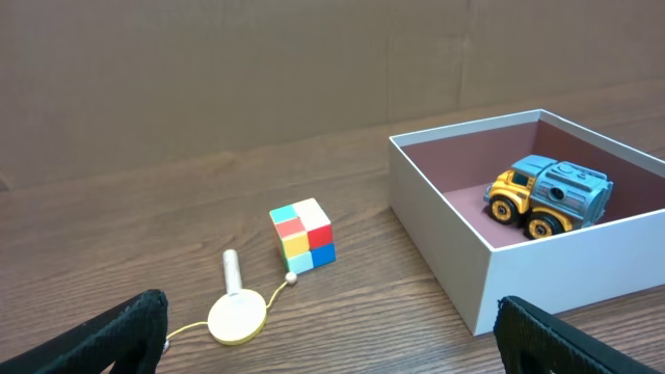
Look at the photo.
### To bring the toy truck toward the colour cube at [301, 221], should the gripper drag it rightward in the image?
no

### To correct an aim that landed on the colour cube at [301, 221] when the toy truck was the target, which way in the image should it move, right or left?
right

